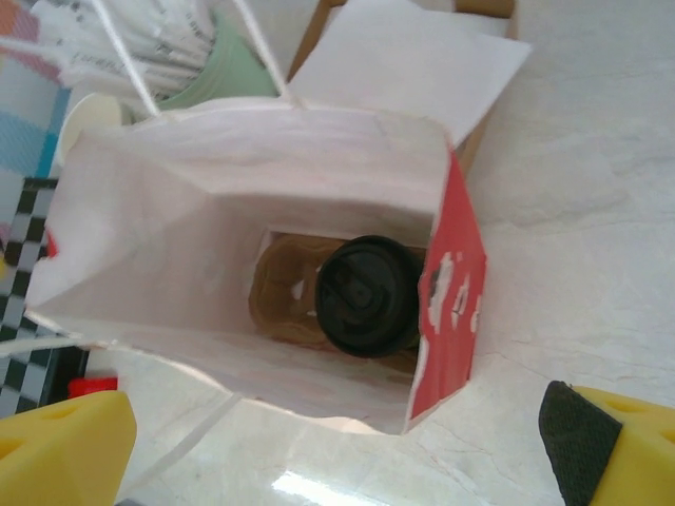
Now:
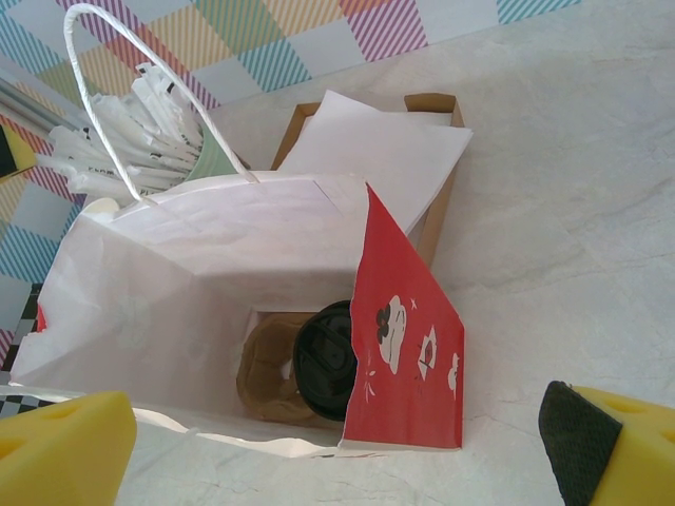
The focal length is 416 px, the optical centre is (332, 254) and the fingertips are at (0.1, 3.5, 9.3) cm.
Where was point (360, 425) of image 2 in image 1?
[418, 401]
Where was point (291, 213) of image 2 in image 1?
[335, 144]
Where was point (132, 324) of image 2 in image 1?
[146, 248]
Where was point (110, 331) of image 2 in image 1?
[124, 257]
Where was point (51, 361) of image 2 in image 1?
[66, 290]
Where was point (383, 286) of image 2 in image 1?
[442, 247]
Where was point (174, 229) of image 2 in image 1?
[194, 148]
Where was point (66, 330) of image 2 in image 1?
[80, 257]
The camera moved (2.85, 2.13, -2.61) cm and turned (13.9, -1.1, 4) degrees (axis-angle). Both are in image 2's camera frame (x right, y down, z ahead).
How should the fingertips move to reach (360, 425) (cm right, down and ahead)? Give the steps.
Match in image 1: (418, 401)
Lens distortion: small
Without the rotation = (418, 401) rotated by (-13.9, 1.1, -4) degrees = (453, 521)
Disparity in y = 521 - 425 = 96 px
Pixels from centre = 521 - 254 = 267 px
Depth = (focal length * move down - pixels from centre * move ahead) / disparity = (416 * 2.13 - 267 * (-2.61)) / 96 = (886.08 - (-696.87)) / 96 = 1582.95 / 96 = 16.5 cm
Right of the camera = (x - centre x) * depth / focal length = (360 - 332) * 16.5 / 416 = 1.1 cm
Down from the camera = (y - centre y) * depth / focal length = (425 - 254) * 16.5 / 416 = 6.8 cm
From the fingertips = (right, down, depth) - fingertips = (1.1, 6.8, 16.5) - (0.1, 3.5, 9.3) = (1.0, 3.3, 7.2) cm
Between the fingers? no
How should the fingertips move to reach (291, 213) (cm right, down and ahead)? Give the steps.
Match in image 1: (335, 144)
Lens distortion: small
Without the rotation = (335, 144) rotated by (-13.9, 1.1, -4) degrees = (339, 247)
Disparity in x = 339 - 291 = 48 px
Pixels from centre = 339 - 332 = 7 px
Depth = (focal length * move right - pixels from centre * move ahead) / disparity = (416 * 2.85 - 7 * (-2.61)) / 48 = (1185.6 - (-18.27)) / 48 = 1203.87 / 48 = 25.1 cm
Right of the camera = (x - centre x) * depth / focal length = (291 - 332) * 25.1 / 416 = -2.5 cm
Down from the camera = (y - centre y) * depth / focal length = (213 - 254) * 25.1 / 416 = -2.5 cm
From the fingertips = (right, down, depth) - fingertips = (-2.5, -2.5, 25.1) - (0.1, 3.5, 9.3) = (-2.6, -6.0, 15.8) cm
Between the fingers? no
